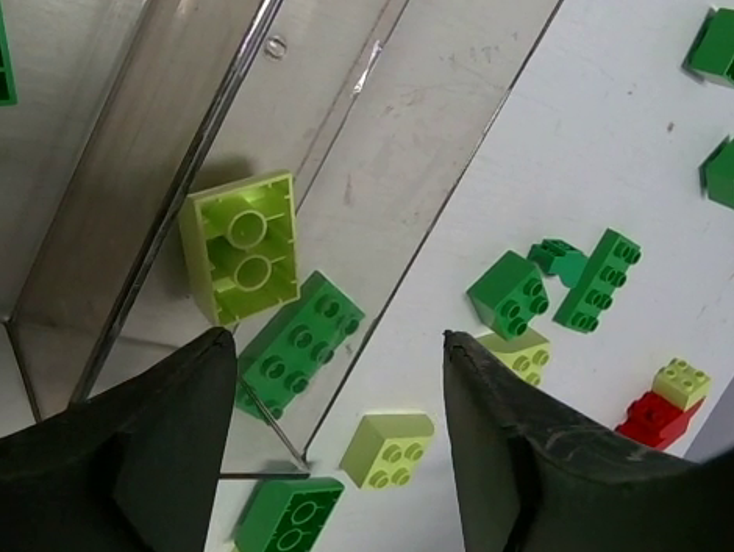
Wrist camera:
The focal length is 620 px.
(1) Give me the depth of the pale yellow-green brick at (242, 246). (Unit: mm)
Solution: It's 189 mm away.
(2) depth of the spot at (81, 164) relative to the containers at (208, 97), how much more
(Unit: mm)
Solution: Depth difference is 43 mm.
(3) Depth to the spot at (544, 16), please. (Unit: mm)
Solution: Maybe 170 mm.
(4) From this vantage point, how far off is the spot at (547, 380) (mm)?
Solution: It's 408 mm away.
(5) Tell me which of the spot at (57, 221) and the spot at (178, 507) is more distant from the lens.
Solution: That would be the spot at (57, 221).
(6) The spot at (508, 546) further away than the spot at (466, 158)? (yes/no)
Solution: No.
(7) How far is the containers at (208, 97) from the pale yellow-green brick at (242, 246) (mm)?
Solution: Around 68 mm.
